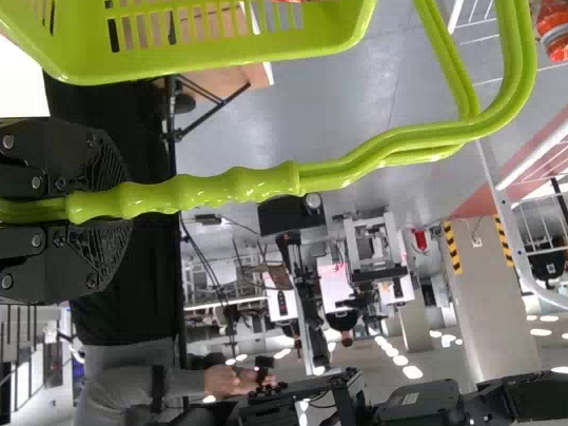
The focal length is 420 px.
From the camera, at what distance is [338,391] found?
0.292 metres

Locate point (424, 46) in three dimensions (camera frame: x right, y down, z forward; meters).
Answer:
(0.604, -0.718, 1.791)

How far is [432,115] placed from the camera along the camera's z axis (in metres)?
2.463

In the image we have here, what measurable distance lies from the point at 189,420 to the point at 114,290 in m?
0.891

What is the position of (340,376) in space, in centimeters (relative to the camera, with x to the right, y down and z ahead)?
(4.2, 12.2, 31.0)

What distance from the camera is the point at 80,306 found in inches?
44.47

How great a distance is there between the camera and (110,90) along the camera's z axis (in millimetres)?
1266

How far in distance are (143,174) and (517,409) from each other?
1262 mm

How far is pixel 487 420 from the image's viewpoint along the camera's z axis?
10.42 inches

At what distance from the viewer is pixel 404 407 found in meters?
0.277

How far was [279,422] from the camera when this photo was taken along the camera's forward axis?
11.94 inches

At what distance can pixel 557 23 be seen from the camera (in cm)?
51.5

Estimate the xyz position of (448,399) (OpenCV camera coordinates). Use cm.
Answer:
(10.7, 12.2, 27.2)

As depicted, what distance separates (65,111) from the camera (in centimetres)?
120.2
